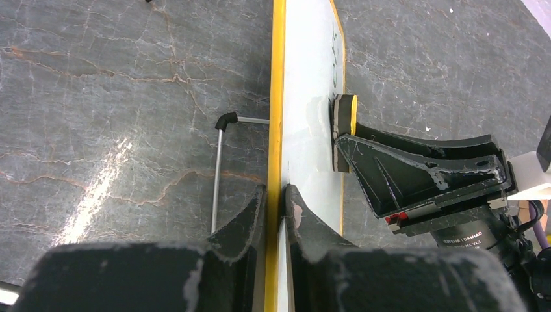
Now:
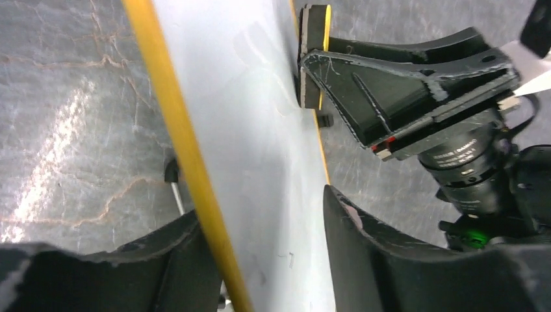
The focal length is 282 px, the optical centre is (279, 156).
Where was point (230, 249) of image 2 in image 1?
moved
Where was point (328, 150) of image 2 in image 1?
hidden
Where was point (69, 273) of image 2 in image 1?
on the gripper
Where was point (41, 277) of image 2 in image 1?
on the gripper
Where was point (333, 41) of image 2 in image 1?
moved
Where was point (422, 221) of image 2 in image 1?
hidden
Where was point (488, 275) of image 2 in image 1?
on the gripper
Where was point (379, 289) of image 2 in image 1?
on the gripper
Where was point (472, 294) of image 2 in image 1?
on the gripper
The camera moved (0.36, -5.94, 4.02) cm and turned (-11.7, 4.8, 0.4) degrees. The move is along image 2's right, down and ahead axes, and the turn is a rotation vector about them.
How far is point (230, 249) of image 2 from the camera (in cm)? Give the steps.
Same point in image 1: it moved, so can't triangulate
Depth by eye ~ 9.3 cm
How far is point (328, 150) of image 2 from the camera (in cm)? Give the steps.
Same point in image 1: hidden, so can't triangulate
Depth by eye ~ 32.1 cm
